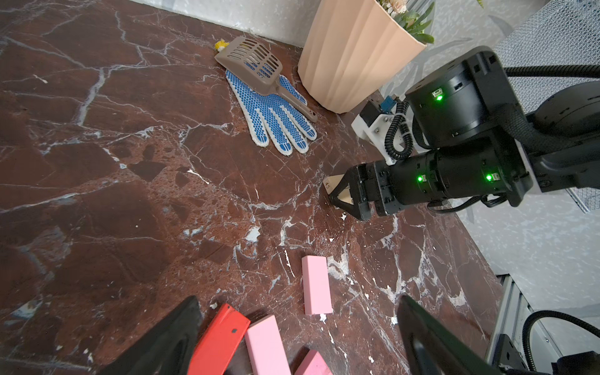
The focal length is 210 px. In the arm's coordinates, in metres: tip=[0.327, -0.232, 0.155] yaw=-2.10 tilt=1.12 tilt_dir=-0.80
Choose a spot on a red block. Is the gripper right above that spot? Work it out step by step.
Red block: pixel (223, 335)
Where the gripper would land: (225, 323)
Offset right in the picture ~ 0.000 m
Offset up in the picture ~ -0.008 m
Picture right, in the arm's axes = (cos(yaw), sin(yaw)) = (cos(-2.10), sin(-2.10)) = (-0.505, -0.863)
Picture up, in the arm's axes = (-sin(yaw), cos(yaw)) = (0.863, -0.505)
Move = offset right * picture right + offset up * picture up = 0.000 * (-0.505, -0.863) + (-0.008) * (0.863, -0.505) = (-0.007, 0.004) m
New position = tip + move = (0.327, -0.232) + (-0.007, 0.004) = (0.320, -0.228) m
Distance to move = sqrt((-0.007)**2 + 0.004**2) = 0.008 m
Lined up (within 0.02 m)? 0.008 < 0.02, so yes
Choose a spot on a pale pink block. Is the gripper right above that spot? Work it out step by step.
Pale pink block: pixel (263, 339)
Where the gripper would land: (225, 323)
Offset right in the picture ~ 0.037 m
Offset up in the picture ~ -0.011 m
Picture right, in the arm's axes = (cos(yaw), sin(yaw)) = (cos(-2.10), sin(-2.10)) = (-0.505, -0.863)
Picture up, in the arm's axes = (-sin(yaw), cos(yaw)) = (0.863, -0.505)
Move = offset right * picture right + offset up * picture up = 0.037 * (-0.505, -0.863) + (-0.011) * (0.863, -0.505) = (-0.028, -0.026) m
New position = tip + move = (0.327, -0.232) + (-0.028, -0.026) = (0.299, -0.258) m
Distance to move = sqrt((-0.028)**2 + (-0.026)**2) = 0.038 m
Lined up (within 0.02 m)? 0.038 >= 0.02, so no
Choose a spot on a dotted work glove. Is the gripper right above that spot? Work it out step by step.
Dotted work glove: pixel (269, 113)
Where the gripper would land: (225, 323)
Offset right in the picture ~ 0.020 m
Offset up in the picture ~ 0.278 m
Picture right, in the arm's axes = (cos(yaw), sin(yaw)) = (cos(-2.10), sin(-2.10)) = (-0.505, -0.863)
Picture up, in the arm's axes = (-sin(yaw), cos(yaw)) = (0.863, -0.505)
Move = offset right * picture right + offset up * picture up = 0.020 * (-0.505, -0.863) + 0.278 * (0.863, -0.505) = (0.230, -0.158) m
New position = tip + move = (0.327, -0.232) + (0.230, -0.158) = (0.557, -0.390) m
Distance to move = sqrt(0.230**2 + (-0.158)**2) = 0.279 m
Lined up (within 0.02 m)? 0.279 >= 0.02, so no
